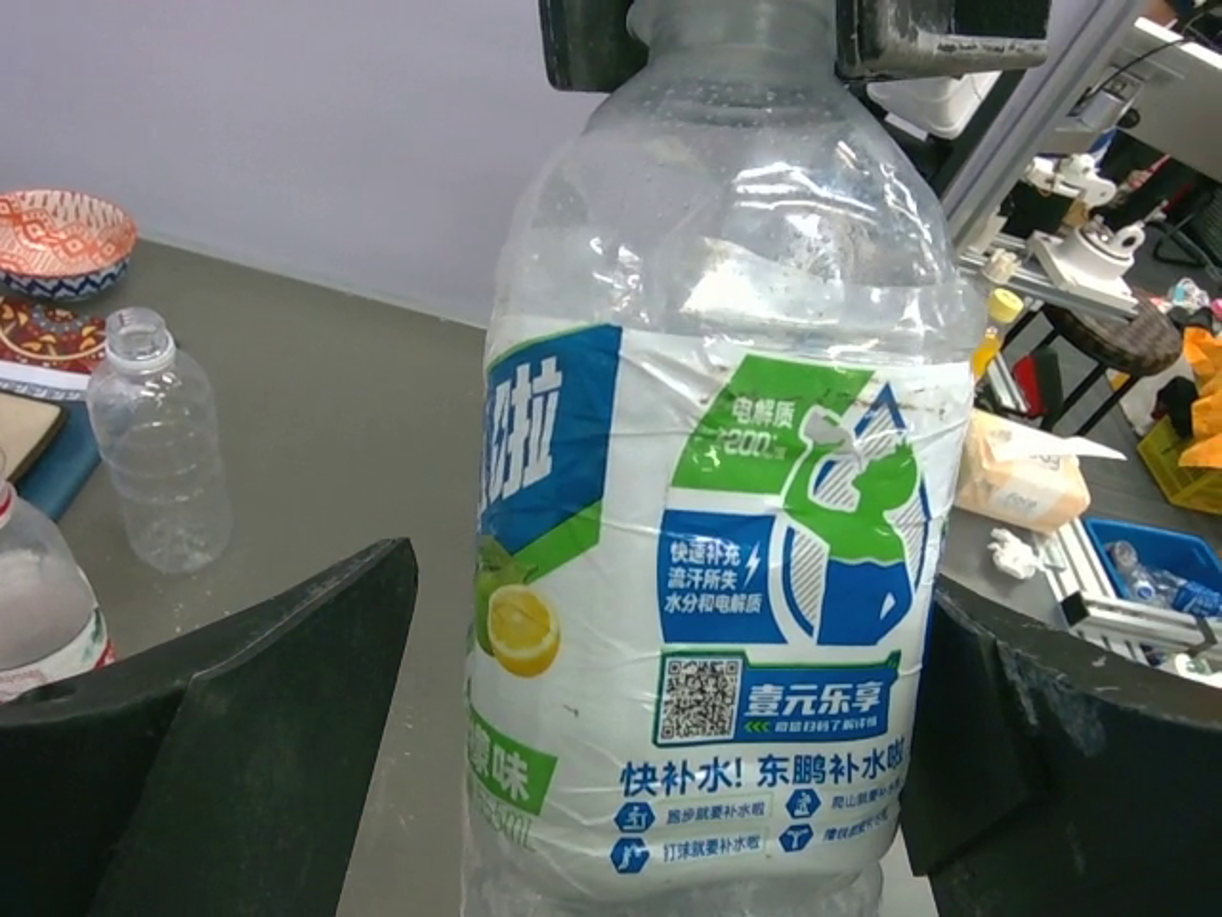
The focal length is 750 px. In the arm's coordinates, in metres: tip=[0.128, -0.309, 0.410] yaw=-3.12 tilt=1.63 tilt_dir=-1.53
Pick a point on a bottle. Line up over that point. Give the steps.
Bottle: at (149, 392)
Going straight down, the gripper lands at: (625, 555)
Offset right in the picture ≈ -0.212 m
Offset up in the picture ≈ 0.214 m
Picture right, in the arm's axes = (cos(yaw), sin(yaw)) = (cos(-3.12), sin(-3.12)) = (-1.000, -0.022)
Picture up, in the arm's axes = (-sin(yaw), cos(yaw)) = (0.022, -1.000)
Move = offset right * picture right + offset up * picture up = -0.212 * (-1.000, -0.022) + 0.214 * (0.022, -1.000) = (0.217, -0.209) m
Goal = tip + move = (0.128, -0.309) + (0.217, -0.209) = (0.345, -0.518) m
Length of the move = sqrt(0.217^2 + (-0.209)^2) = 0.301 m
Lined up to begin with (within 0.02 m)? 0.301 >= 0.02, so no
